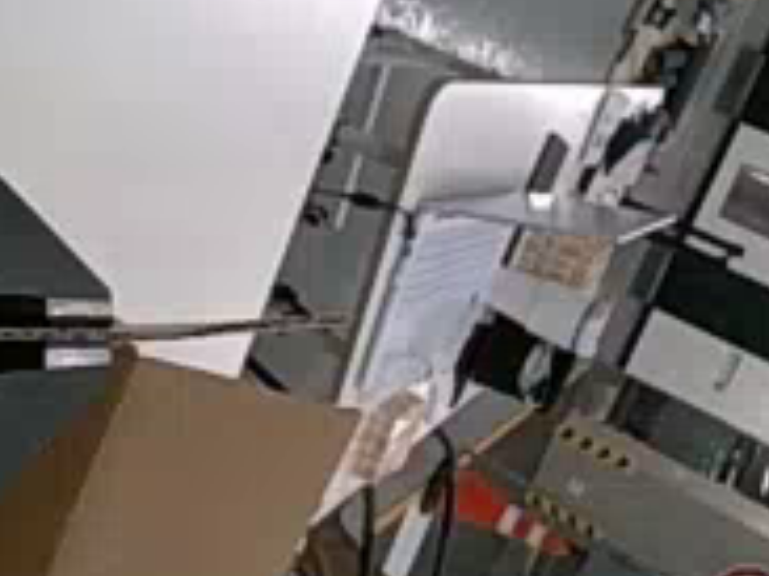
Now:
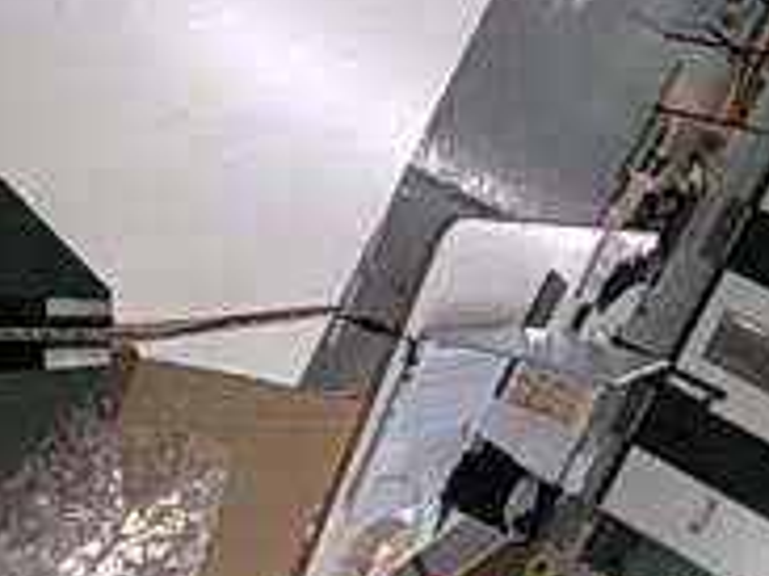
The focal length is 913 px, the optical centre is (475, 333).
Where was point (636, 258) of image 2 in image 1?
[641, 115]
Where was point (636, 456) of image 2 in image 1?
[657, 318]
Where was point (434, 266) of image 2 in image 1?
[426, 135]
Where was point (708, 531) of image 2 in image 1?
[731, 388]
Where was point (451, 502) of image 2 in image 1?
[465, 374]
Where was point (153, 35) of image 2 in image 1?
out of view
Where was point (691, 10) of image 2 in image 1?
out of view
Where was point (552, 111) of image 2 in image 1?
out of view
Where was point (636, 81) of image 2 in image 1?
out of view
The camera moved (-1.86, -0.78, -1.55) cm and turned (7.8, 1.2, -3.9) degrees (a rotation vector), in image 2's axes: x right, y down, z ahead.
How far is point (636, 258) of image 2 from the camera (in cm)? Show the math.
Match in image 1: (641, 115)
Lens distortion: small
With the camera's turn undone = (641, 115) rotated by (-7.8, -1.2, 3.9) degrees = (628, 254)
Parallax in x = 628 - 636 = -8 px, too small to triangulate
Depth by eye ≈ 181.8 cm
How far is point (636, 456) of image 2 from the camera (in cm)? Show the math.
Match in image 1: (657, 318)
Lens distortion: small
With the camera's turn undone = (657, 318) rotated by (-7.8, -1.2, 3.9) degrees = (635, 454)
Parallax in y = 454 - 456 = -2 px, too small to triangulate
Depth by eye ≈ 996.5 cm
